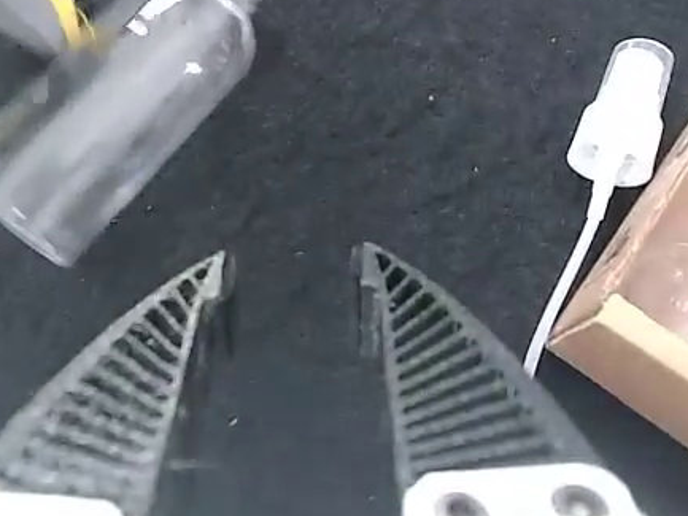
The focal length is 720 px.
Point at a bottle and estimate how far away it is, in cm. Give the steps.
Position in the image: (70, 151)
Edge pixels: (86, 47), (183, 141)
Apparent size = √((183 - 86)² + (141 - 47)²) = 135 px
Physical size ≈ 3.8 cm
Depth = focal length · physical size / apparent size = 720 · 3.8 / 135 = 20.3 cm
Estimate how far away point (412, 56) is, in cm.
23.4
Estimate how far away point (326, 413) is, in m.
0.198
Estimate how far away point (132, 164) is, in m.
0.201
